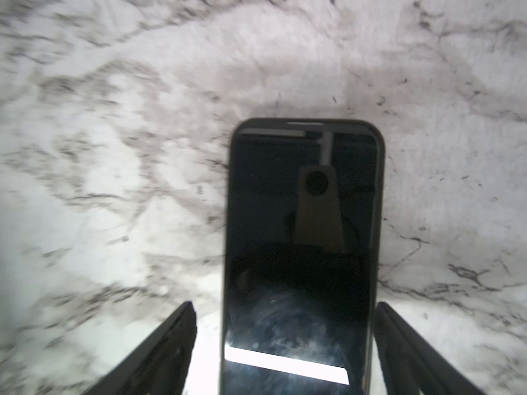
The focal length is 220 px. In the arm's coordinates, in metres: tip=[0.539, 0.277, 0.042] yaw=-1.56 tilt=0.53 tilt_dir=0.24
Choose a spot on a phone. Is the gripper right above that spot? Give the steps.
Phone: at (304, 199)
Where the gripper would land: (287, 301)
Error right in the picture ≈ 0.009 m
Error up in the picture ≈ 0.047 m
Picture right, in the arm's axes = (cos(yaw), sin(yaw)) = (cos(-1.56), sin(-1.56)) = (0.011, -1.000)
Picture up, in the arm's axes = (-sin(yaw), cos(yaw)) = (1.000, 0.011)
Move = error right × picture right + error up × picture up = 0.009 × (0.011, -1.000) + 0.047 × (1.000, 0.011) = (0.047, -0.008) m
Target = tip + move = (0.539, 0.277) + (0.047, -0.008) = (0.586, 0.269) m
Length of the move = √(0.047² + (-0.008)²) = 0.048 m
Lined up (within 0.02 m)? 0.048 ≥ 0.02, so no
